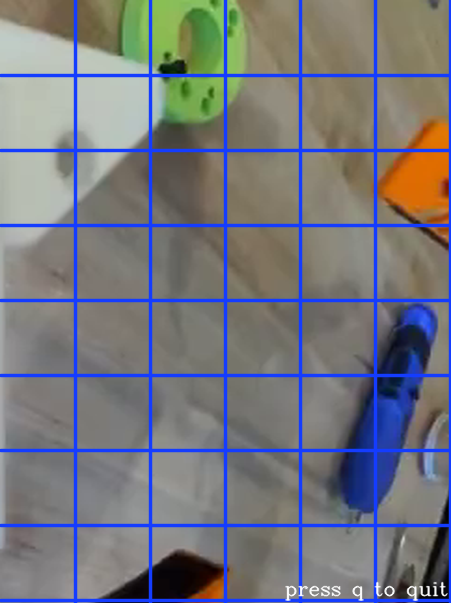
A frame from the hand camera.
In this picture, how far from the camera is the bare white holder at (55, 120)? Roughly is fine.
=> Approximately 0.11 metres
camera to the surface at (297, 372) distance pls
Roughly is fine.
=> Approximately 0.55 metres
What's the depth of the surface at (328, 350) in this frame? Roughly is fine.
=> Approximately 0.59 metres
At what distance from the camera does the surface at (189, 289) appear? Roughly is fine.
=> Approximately 0.43 metres
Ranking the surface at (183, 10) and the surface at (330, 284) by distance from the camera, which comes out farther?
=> The surface at (330, 284)
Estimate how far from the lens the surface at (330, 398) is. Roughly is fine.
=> Approximately 0.61 metres
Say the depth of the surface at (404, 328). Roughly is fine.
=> Approximately 0.67 metres
